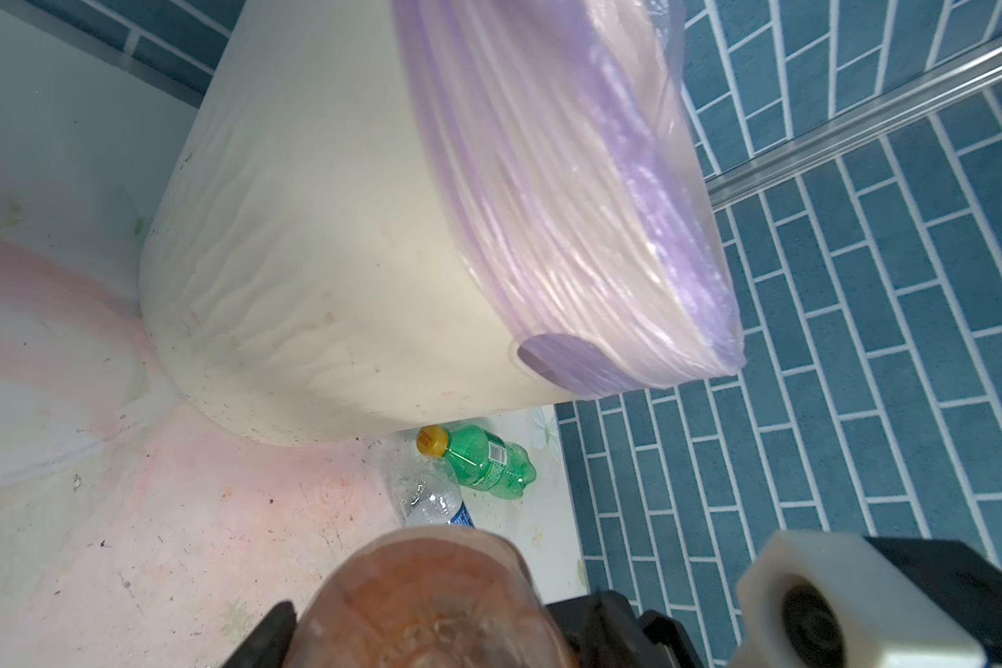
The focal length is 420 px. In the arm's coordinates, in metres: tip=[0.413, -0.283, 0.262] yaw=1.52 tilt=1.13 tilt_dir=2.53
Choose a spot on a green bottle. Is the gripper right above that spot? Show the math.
Green bottle: pixel (491, 466)
Where the gripper would land: (111, 590)
Gap right in the picture ≈ 0.289 m
Gap up in the picture ≈ 0.100 m
Picture right, in the arm's axes = (cos(yaw), sin(yaw)) = (cos(1.52), sin(1.52)) = (0.051, 0.999)
Picture up, in the arm's axes = (-sin(yaw), cos(yaw)) = (-0.999, 0.051)
Move = gap right × picture right + gap up × picture up = 0.289 × (0.051, 0.999) + 0.100 × (-0.999, 0.051) = (-0.085, 0.294) m
New position = tip + move = (0.413, -0.283) + (-0.085, 0.294) = (0.328, 0.011) m
Distance to move = √((-0.085)² + 0.294²) = 0.306 m
Lined up (within 0.02 m)? 0.306 ≥ 0.02, so no
